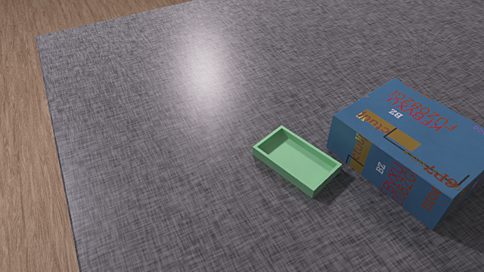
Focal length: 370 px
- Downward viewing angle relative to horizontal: 46 deg
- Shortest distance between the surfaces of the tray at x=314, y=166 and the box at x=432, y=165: 0.012 m
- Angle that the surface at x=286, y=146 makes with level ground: 0 deg
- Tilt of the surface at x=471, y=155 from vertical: 90 deg
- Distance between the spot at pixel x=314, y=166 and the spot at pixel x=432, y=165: 0.100 m
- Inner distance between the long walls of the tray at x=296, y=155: 0.037 m
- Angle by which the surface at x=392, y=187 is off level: 90 deg
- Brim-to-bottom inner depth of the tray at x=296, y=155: 0.008 m
